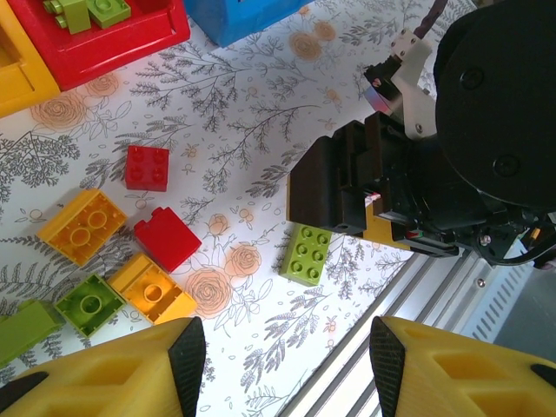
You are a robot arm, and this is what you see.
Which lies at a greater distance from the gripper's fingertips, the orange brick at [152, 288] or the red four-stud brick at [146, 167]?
The red four-stud brick.
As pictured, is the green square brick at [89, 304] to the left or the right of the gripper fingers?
Left.
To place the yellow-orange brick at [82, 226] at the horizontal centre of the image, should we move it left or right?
Right.
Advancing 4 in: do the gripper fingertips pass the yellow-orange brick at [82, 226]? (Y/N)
N.
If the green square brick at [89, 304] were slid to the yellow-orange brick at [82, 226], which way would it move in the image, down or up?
Up.
